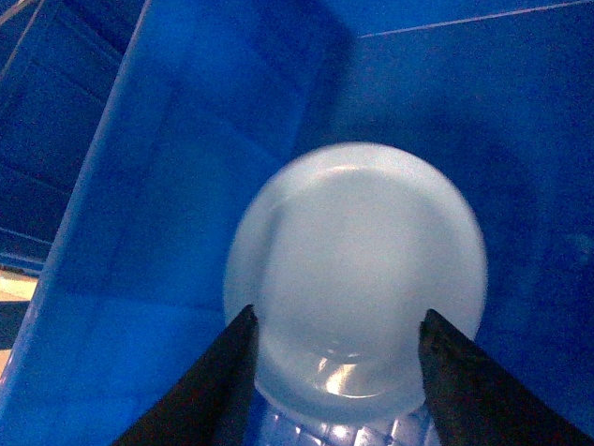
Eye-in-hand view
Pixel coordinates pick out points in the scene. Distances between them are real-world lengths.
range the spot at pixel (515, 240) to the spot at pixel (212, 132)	22.0 centimetres
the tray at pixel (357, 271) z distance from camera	28.0 centimetres
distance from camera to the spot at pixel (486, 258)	24.1 centimetres
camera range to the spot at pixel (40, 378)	20.3 centimetres
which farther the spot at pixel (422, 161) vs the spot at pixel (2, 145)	The spot at pixel (2, 145)
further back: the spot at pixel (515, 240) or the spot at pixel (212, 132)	The spot at pixel (212, 132)
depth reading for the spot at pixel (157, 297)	25.5 centimetres
